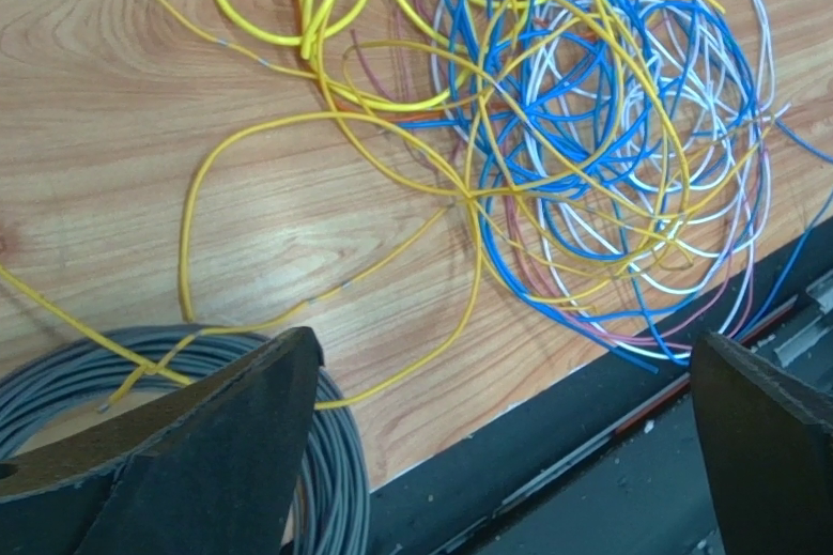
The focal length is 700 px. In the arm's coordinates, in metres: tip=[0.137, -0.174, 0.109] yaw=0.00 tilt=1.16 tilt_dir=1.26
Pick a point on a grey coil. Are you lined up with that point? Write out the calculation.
Grey coil: at (343, 512)
Spot straight below the gripper: (327, 364)
Offset right in the picture ≈ 0.006 m
Offset up in the picture ≈ -0.048 m
Picture right, in the arm's axes = (cos(yaw), sin(yaw)) = (cos(0.00), sin(0.00)) = (1.000, 0.000)
Picture up, in the arm's axes = (-sin(yaw), cos(yaw)) = (0.000, 1.000)
Move = offset right · picture right + offset up · picture up = 0.006 · (1.000, 0.000) + (-0.048) · (0.000, 1.000) = (0.006, -0.048) m
Goal = tip + move = (0.137, -0.174) + (0.006, -0.048) = (0.143, -0.222) m
Distance to move = √(0.006² + (-0.048)²) = 0.048 m
Lined up (within 0.02 m)? 0.048 ≥ 0.02, so no
